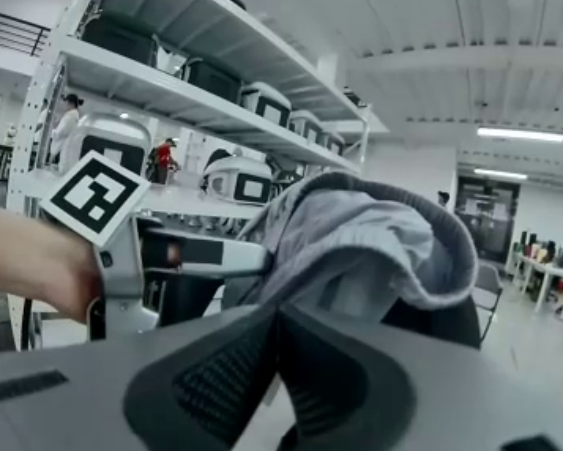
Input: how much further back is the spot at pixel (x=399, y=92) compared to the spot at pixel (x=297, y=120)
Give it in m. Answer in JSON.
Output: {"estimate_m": 1.39}
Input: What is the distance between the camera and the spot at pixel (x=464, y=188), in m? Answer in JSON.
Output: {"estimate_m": 4.21}
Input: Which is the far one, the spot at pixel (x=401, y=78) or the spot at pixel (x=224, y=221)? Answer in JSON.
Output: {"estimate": "spot at pixel (x=224, y=221)"}
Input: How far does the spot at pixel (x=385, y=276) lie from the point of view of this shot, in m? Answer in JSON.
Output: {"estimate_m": 0.15}
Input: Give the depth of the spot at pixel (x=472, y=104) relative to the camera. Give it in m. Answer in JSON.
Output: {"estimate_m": 2.45}
